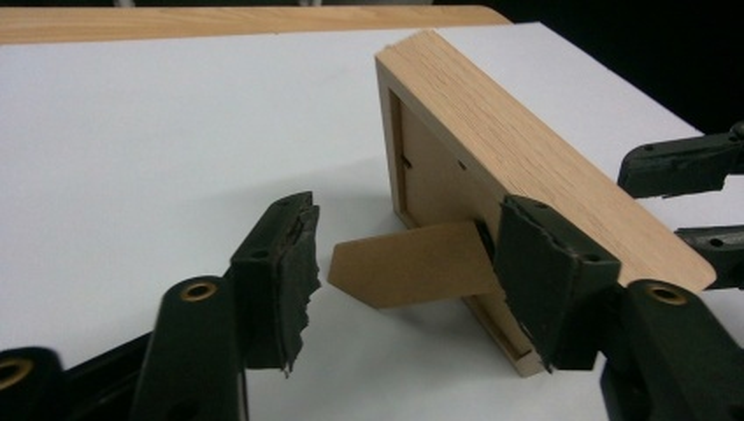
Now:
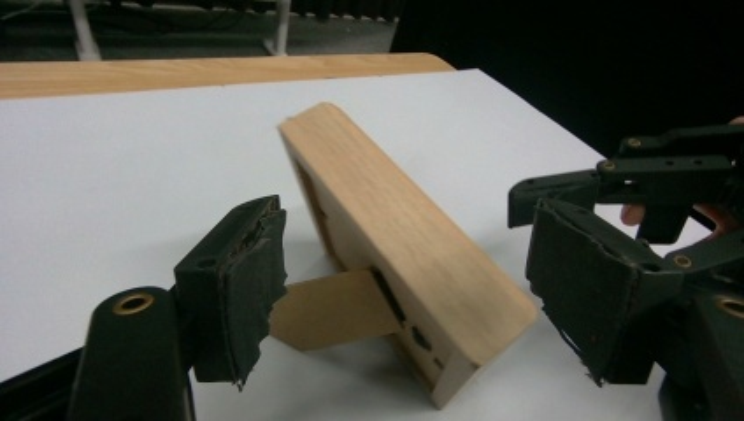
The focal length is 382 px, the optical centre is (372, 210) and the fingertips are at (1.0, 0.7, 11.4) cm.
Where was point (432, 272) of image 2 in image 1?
[577, 219]
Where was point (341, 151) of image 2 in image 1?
[452, 83]
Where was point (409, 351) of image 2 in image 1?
[492, 315]
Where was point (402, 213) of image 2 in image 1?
[535, 151]
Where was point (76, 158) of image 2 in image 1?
[136, 104]
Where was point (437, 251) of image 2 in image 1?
[582, 196]
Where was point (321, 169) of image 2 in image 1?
[431, 101]
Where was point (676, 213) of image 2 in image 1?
out of view
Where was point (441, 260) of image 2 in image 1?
[587, 205]
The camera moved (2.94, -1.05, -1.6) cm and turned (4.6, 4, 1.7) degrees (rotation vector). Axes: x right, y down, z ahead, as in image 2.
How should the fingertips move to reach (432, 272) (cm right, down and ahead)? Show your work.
Same point in image 1: (577, 219)
Lens distortion: small
With the camera's turn undone = (577, 219) rotated by (-4.6, -4, -1.7) degrees = (545, 243)
Disparity in x = 545 − 432 = 113 px
Pixels from centre = 545 − 372 = 173 px
Depth = (focal length × move right − pixels from centre × move ahead) / disparity = (382 × 2.94 − 173 × (-1.6)) / 113 = (1123.08 − (-276.8)) / 113 = 1399.88 / 113 = 12.4 cm
Right of the camera = (x − centre x) × depth / focal length = (432 − 372) × 12.4 / 382 = 1.9 cm
Down from the camera = (y − centre y) × depth / focal length = (272 − 210) × 12.4 / 382 = 2.0 cm
Offset = (right, down, depth) − fingertips = (1.9, 2.0, 12.4) − (1.0, 0.7, 11.4) = (0.9, 1.3, 1.0) cm
Would closing now pinch that exact spot? maybe
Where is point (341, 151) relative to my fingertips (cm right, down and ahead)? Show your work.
Same point in image 1: (452, 83)
Lens distortion: small
With the camera's turn undone = (452, 83) rotated by (-4.6, -4, -1.7) degrees = (420, 116)
Disparity in x = 420 − 341 = 79 px
Pixels from centre = 420 − 372 = 48 px
Depth = (focal length × move right − pixels from centre × move ahead) / disparity = (382 × 2.94 − 48 × (-1.6)) / 79 = (1123.08 − (-76.8)) / 79 = 1199.88 / 79 = 15.2 cm
Right of the camera = (x − centre x) × depth / focal length = (341 − 372) × 15.2 / 382 = -1.2 cm
Down from the camera = (y − centre y) × depth / focal length = (151 − 210) × 15.2 / 382 = -2.3 cm
Offset = (right, down, depth) − fingertips = (-1.2, -2.3, 15.2) − (1.0, 0.7, 11.4) = (-2.2, -3.0, 3.8) cm
Would closing now pinch that exact spot? no
